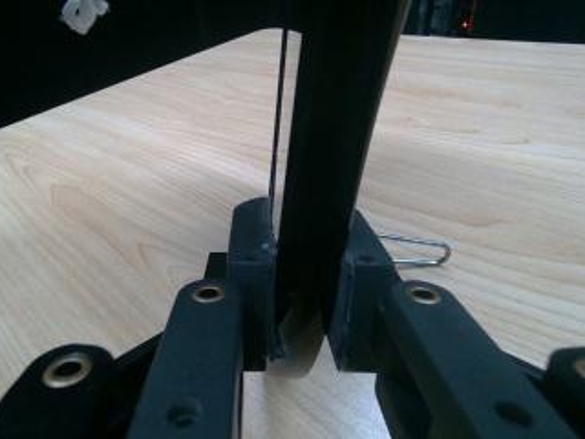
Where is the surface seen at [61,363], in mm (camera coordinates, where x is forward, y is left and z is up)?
(56, 34, -21)

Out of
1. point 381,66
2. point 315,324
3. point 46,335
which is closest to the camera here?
point 381,66

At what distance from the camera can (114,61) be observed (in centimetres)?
103.2

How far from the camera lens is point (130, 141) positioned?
345 millimetres

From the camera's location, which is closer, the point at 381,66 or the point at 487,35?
the point at 381,66

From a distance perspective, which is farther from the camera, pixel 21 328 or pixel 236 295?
pixel 21 328

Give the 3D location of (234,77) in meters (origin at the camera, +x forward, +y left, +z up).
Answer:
(0.461, 0.068, 0.166)

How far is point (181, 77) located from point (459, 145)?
13.68 inches

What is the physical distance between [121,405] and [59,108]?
19.05 inches

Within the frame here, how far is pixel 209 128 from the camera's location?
35.0 centimetres

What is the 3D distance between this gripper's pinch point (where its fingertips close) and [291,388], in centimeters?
6.7

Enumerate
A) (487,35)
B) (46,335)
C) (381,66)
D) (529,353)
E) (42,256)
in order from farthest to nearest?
1. (487,35)
2. (42,256)
3. (46,335)
4. (529,353)
5. (381,66)

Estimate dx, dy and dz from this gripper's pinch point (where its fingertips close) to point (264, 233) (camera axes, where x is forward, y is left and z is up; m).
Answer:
(-0.023, 0.006, 0.003)

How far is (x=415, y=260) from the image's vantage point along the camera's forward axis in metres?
0.196

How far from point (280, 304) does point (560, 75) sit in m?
0.390

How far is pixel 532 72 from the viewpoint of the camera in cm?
37.7

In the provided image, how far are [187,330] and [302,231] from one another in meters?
0.029

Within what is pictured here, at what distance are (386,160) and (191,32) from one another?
44.87 inches

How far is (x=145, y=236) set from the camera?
23.1 cm

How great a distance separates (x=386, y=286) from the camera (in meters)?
0.079

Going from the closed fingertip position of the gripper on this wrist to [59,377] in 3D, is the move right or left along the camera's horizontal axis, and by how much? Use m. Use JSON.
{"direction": "left", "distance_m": 0.033}

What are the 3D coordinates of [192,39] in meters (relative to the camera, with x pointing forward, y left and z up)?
(1.217, 0.312, 0.564)

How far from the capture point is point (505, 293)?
177mm

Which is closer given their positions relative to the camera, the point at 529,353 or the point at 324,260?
the point at 324,260

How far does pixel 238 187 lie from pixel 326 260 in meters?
0.192

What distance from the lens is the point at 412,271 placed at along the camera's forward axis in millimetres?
191

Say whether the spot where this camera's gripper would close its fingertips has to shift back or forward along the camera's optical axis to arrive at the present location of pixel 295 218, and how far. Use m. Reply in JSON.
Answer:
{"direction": "back", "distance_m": 0.036}
